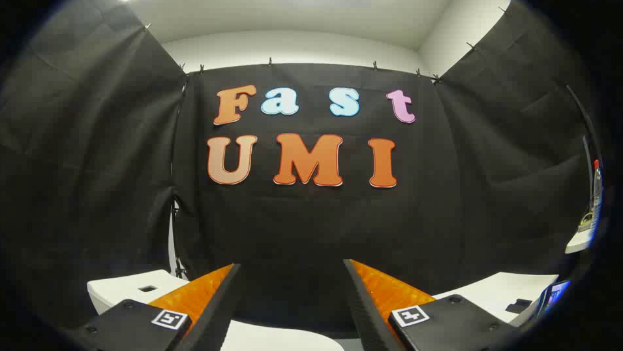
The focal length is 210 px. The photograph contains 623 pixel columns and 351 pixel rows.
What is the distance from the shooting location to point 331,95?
1.321 metres

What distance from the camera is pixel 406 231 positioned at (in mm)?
1130

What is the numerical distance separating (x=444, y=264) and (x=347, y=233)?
72.1 centimetres

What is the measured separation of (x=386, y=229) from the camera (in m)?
1.135

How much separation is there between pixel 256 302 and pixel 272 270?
0.940 ft

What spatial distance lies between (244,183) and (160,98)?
36.16 inches

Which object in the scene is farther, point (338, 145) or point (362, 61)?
point (362, 61)

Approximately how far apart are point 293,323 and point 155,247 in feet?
3.369

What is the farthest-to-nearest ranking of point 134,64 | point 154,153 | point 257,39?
point 257,39
point 154,153
point 134,64

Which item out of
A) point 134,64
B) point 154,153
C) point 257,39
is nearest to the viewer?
point 134,64

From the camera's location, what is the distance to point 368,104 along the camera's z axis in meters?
1.305

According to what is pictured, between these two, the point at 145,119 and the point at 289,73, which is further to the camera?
the point at 289,73

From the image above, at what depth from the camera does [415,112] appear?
51.08 inches

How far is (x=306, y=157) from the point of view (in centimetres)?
122.9

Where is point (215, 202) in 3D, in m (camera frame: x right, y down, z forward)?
(-0.583, 0.187, 1.203)

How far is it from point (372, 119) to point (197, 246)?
1.479m

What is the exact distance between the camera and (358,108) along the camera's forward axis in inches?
51.28

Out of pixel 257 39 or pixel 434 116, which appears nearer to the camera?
pixel 434 116

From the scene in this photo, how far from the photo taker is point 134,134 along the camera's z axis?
2.913ft

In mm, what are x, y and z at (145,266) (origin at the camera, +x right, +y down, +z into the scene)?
(-966, 615, 859)

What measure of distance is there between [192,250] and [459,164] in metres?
1.925

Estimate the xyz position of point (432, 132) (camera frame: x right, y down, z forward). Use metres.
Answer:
(0.824, -0.335, 1.263)

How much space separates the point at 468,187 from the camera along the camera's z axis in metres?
1.131
